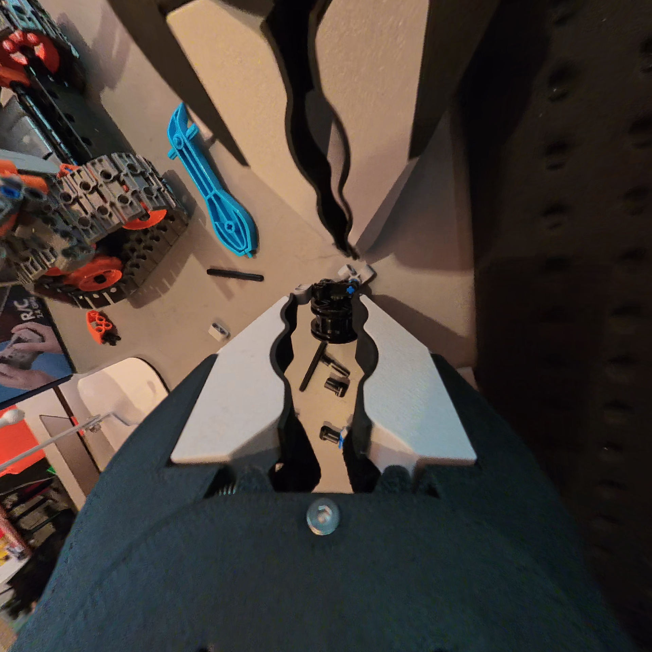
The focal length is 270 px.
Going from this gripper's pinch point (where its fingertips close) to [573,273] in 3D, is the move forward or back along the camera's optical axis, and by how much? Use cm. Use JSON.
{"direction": "back", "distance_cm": 4.1}

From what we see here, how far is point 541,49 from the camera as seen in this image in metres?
0.09

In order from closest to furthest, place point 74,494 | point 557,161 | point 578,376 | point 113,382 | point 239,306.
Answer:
point 557,161
point 578,376
point 239,306
point 113,382
point 74,494

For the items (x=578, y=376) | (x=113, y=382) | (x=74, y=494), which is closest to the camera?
(x=578, y=376)

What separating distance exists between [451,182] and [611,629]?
0.486 feet

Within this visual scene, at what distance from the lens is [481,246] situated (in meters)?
0.13

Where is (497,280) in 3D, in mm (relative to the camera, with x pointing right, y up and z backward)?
(78, 21, -125)

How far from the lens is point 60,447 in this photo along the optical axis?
1.448ft

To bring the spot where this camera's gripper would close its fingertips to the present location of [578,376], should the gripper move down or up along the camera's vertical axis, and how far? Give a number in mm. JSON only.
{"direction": "down", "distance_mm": 38}

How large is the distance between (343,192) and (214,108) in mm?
47

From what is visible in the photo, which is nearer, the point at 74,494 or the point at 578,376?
the point at 578,376

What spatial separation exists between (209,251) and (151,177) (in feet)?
0.17

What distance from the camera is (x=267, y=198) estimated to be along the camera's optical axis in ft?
0.56

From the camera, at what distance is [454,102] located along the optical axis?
4.79 inches

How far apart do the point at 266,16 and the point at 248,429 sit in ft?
0.33

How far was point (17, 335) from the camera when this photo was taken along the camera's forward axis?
288 mm

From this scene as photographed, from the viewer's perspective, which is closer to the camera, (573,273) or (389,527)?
(389,527)

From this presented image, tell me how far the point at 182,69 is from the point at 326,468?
25.0cm

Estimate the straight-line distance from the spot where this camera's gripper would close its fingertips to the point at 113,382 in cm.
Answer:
29.4

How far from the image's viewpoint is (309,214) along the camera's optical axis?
113 millimetres

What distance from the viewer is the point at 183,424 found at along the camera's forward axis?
69mm

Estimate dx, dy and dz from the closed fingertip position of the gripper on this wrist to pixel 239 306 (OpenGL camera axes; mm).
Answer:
(-65, 0, -55)

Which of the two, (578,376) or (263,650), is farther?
(578,376)

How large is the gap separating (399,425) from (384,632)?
0.04m

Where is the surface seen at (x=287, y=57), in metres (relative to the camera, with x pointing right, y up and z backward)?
(-0.010, 0.070, -0.071)

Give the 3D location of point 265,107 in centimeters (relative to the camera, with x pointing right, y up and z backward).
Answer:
(-1.8, 6.4, -8.0)

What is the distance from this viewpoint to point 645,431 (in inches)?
4.69
